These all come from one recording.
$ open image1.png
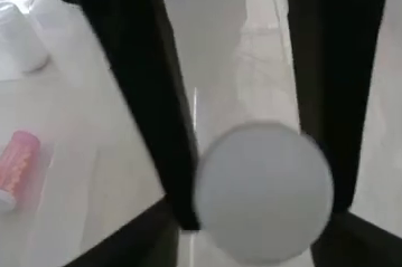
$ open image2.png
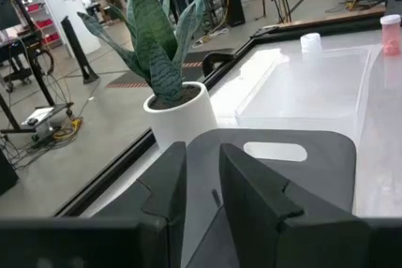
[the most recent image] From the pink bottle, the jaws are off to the left as seen in the photo.
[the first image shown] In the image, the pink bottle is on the left.
